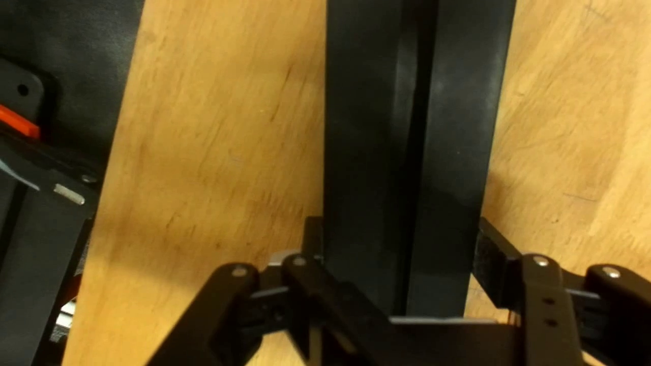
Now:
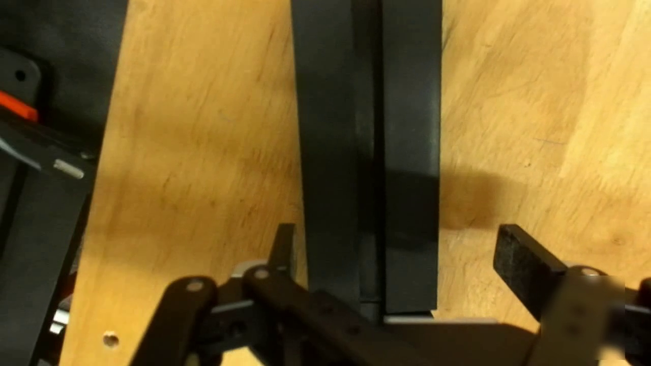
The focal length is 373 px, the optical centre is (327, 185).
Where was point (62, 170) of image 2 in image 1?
[62, 195]
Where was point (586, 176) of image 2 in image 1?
[618, 235]
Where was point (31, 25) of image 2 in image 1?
[35, 37]
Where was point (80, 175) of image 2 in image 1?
[81, 201]
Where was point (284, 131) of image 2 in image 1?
[297, 174]
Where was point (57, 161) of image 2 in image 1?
[57, 186]
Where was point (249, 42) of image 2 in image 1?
[264, 81]
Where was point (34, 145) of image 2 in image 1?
[34, 168]
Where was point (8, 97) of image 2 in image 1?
[9, 113]
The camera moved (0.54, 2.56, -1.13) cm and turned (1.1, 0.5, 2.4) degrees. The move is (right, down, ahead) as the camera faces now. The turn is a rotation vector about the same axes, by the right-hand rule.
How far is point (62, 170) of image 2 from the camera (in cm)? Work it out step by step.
In image 1: (62, 195)
Lens distortion: small
With the camera's turn undone = (62, 195) rotated by (-1.1, -0.5, -2.4) degrees = (58, 213)
Parallax in y = 213 − 170 = 43 px
Pixels from centre = 213 − 185 = 28 px
Depth = (focal length × move down − pixels from centre × move ahead) ÷ parallax = (373 × 2.56 − 28 × (-1.13)) ÷ 43 = (954.88 − (-31.64)) ÷ 43 = 986.52 ÷ 43 = 22.9 cm
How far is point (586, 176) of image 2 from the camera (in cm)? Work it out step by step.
In image 1: (618, 235)
Lens distortion: small
With the camera's turn undone = (618, 235) rotated by (-1.1, -0.5, -2.4) degrees = (615, 230)
Parallax in y = 230 − 176 = 54 px
Pixels from centre = 230 − 185 = 45 px
Depth = (focal length × move down − pixels from centre × move ahead) ÷ parallax = (373 × 2.56 − 45 × (-1.13)) ÷ 54 = (954.88 − (-50.85)) ÷ 54 = 1005.73 ÷ 54 = 18.6 cm
